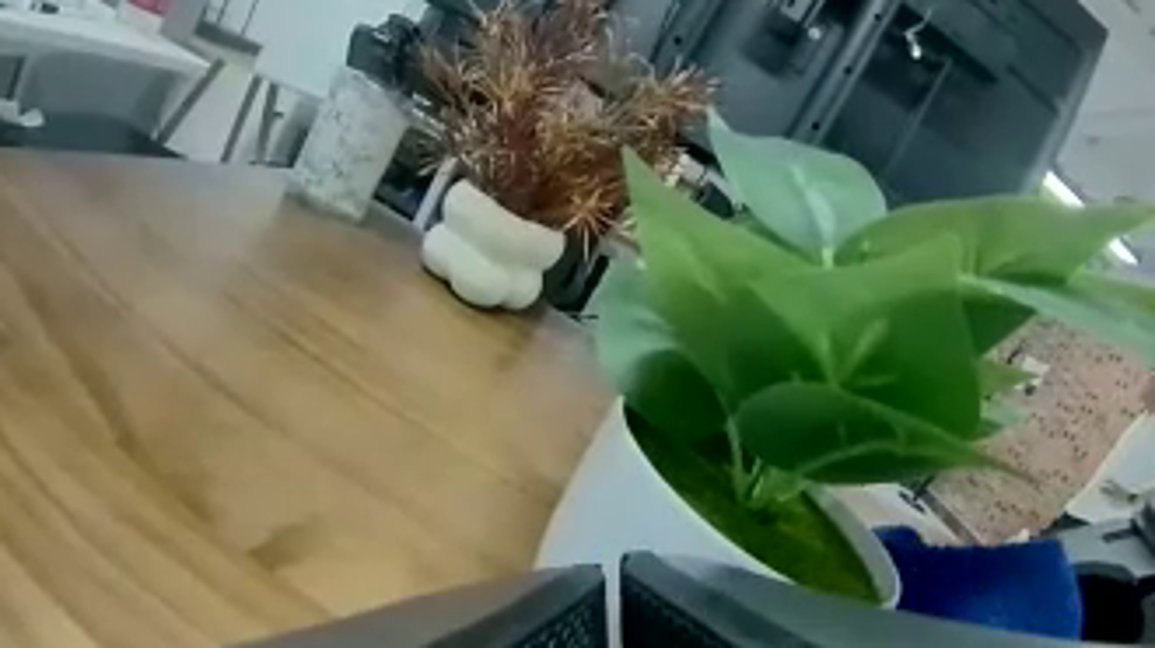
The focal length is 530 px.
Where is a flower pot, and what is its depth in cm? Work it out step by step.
Location: (488, 257)
Opposite edges: (437, 227), (540, 280)
Apparent size = sqrt((540 - 437)**2 + (280 - 227)**2) = 116 px
True size ~ 9.6 cm
Distance = focal length * true size / apparent size = 530 * 9.6 / 116 = 43.9 cm
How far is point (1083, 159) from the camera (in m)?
2.93
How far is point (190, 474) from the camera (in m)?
0.13
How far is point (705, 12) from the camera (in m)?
0.65
